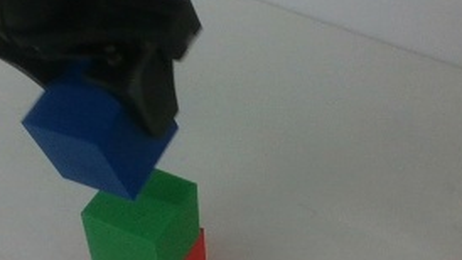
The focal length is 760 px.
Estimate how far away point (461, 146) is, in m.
0.60
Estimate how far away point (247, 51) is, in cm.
69.2
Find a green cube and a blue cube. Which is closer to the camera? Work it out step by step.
Green cube: pixel (142, 232), depth ≈ 43.6 cm
Blue cube: pixel (105, 152), depth ≈ 36.5 cm
Compare the depths: 36.5 < 43.6
Answer: blue cube
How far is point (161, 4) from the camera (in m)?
0.32
